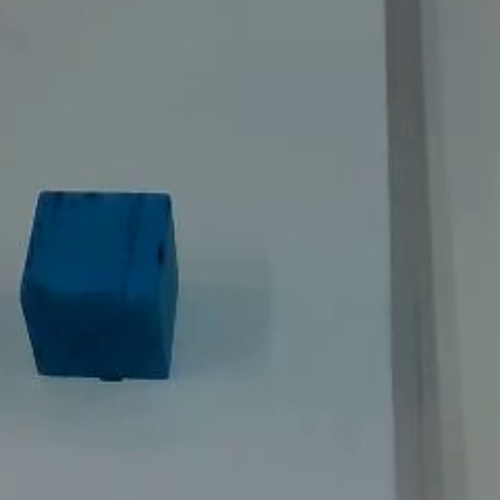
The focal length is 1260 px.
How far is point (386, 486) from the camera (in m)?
0.436
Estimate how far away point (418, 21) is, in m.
0.594
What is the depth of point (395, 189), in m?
0.526
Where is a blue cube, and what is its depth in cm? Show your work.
Location: (102, 264)
Opposite edges: (97, 376), (101, 193)
Size in the image = sqrt((101 - 97)**2 + (376 - 193)**2) = 183 px
Real size ~ 6.7 cm
Depth = focal length * real size / size in the image = 1260 * 6.7 / 183 = 46.1 cm
